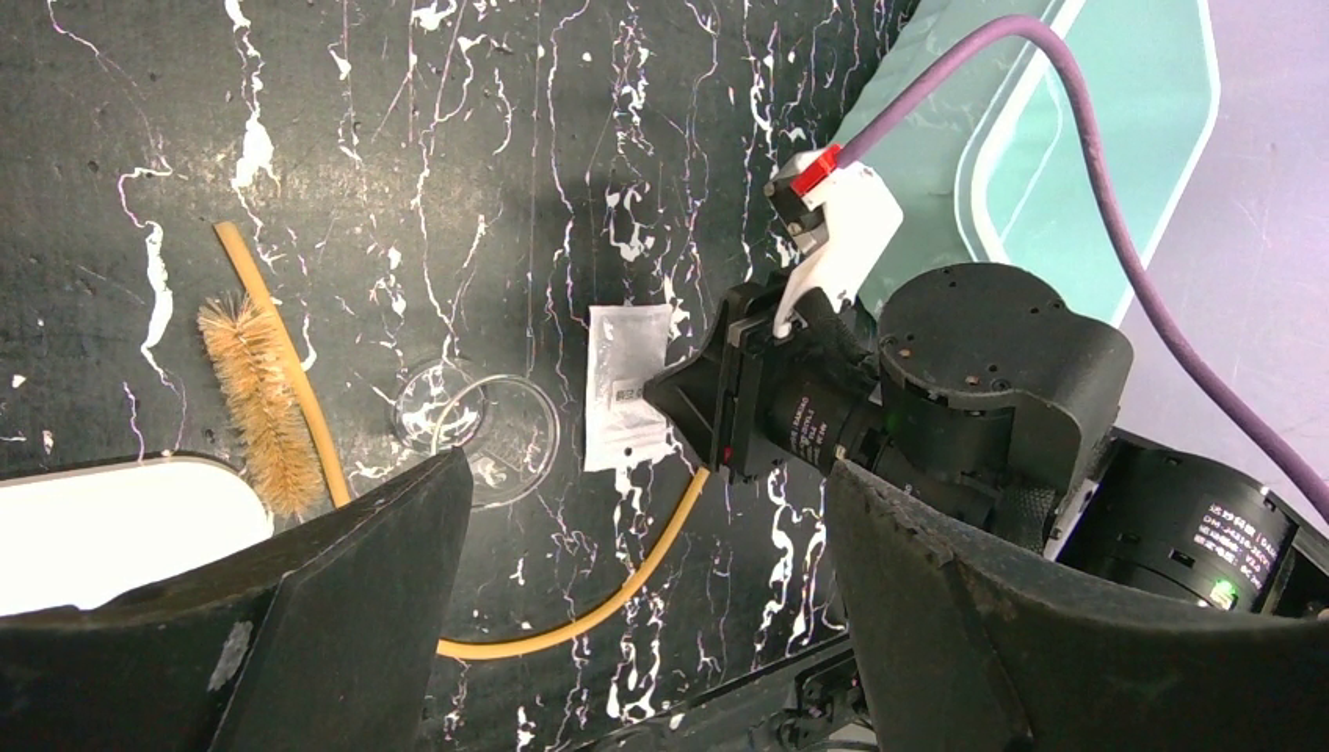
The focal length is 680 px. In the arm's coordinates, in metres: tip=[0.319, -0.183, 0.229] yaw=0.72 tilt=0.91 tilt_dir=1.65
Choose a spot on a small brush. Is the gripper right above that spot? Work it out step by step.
Small brush: at (242, 329)
Going straight down, the gripper lands at: (371, 350)
Error right in the image: about -0.053 m
Error up in the image: about 0.015 m
Image right, in the arm's axes = (cos(yaw), sin(yaw)) = (cos(0.72), sin(0.72)) = (0.752, 0.659)
Image up, in the arm's axes = (-sin(yaw), cos(yaw)) = (-0.659, 0.752)
Move = error right * image right + error up * image up = -0.053 * (0.752, 0.659) + 0.015 * (-0.659, 0.752) = (-0.050, -0.024) m
Goal = tip + move = (0.319, -0.183) + (-0.050, -0.024) = (0.269, -0.207) m
Length of the move = sqrt((-0.050)^2 + (-0.024)^2) = 0.055 m
Lined up (within 0.02 m)? 0.055 >= 0.02, so no
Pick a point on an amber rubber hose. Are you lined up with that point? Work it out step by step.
Amber rubber hose: at (228, 234)
Going straight down, the gripper lands at: (371, 350)
Error right in the image: about -0.054 m
Error up in the image: about 0.052 m
Image right, in the arm's axes = (cos(yaw), sin(yaw)) = (cos(0.72), sin(0.72)) = (0.752, 0.659)
Image up, in the arm's axes = (-sin(yaw), cos(yaw)) = (-0.659, 0.752)
Move = error right * image right + error up * image up = -0.054 * (0.752, 0.659) + 0.052 * (-0.659, 0.752) = (-0.075, 0.004) m
Goal = tip + move = (0.319, -0.183) + (-0.075, 0.004) = (0.244, -0.179) m
Length of the move = sqrt((-0.075)^2 + 0.004^2) = 0.075 m
Lined up (within 0.02 m)? 0.075 >= 0.02, so no
